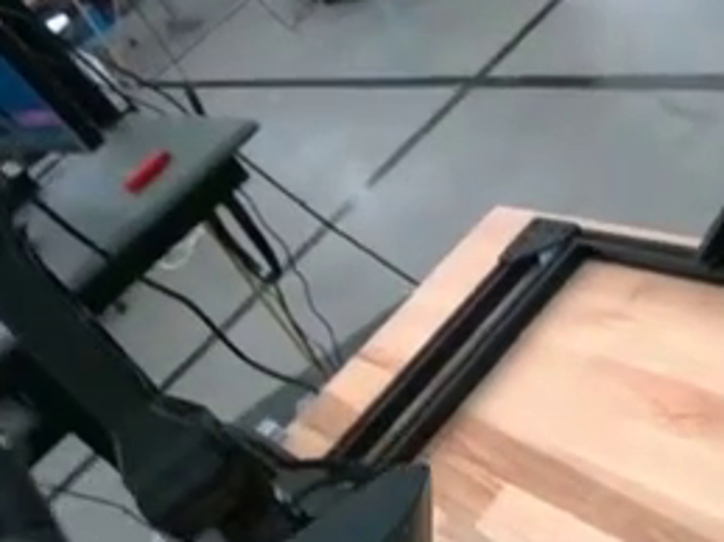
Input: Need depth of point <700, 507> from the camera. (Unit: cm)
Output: 55.5 cm
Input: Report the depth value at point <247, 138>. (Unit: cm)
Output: 120.8 cm
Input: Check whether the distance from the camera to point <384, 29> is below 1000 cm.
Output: Yes
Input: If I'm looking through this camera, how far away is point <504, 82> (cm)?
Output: 342.6 cm
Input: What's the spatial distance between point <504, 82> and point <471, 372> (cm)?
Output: 279.3 cm
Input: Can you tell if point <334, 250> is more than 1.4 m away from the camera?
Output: Yes
